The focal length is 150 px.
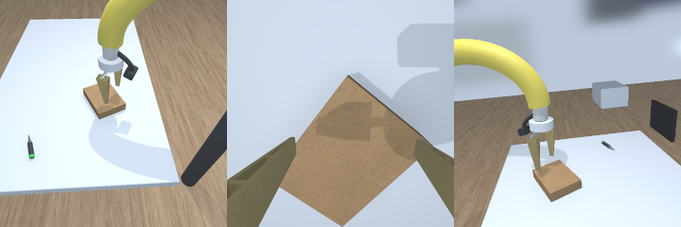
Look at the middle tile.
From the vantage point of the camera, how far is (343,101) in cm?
13.6

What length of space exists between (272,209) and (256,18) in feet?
0.843

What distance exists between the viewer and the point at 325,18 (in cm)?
14.7

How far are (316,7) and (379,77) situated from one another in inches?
3.70

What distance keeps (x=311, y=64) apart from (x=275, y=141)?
0.109m

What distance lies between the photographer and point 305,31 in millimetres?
152

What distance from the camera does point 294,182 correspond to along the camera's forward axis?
0.167m

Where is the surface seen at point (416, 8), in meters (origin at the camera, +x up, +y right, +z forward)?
(0.100, 0.073, 0.137)

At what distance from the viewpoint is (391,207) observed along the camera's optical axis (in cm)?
20.7

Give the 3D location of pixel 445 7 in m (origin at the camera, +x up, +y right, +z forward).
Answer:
(0.100, 0.099, 0.135)

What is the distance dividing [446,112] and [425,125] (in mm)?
27

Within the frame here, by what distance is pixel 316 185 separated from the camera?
0.544 feet

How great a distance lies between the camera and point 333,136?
147 millimetres

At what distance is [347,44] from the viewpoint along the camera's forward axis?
0.152 m

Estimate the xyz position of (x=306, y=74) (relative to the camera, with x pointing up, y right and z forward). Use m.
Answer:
(0.044, -0.038, 0.164)

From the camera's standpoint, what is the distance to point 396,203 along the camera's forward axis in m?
0.204

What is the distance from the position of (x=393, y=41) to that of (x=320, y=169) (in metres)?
0.155
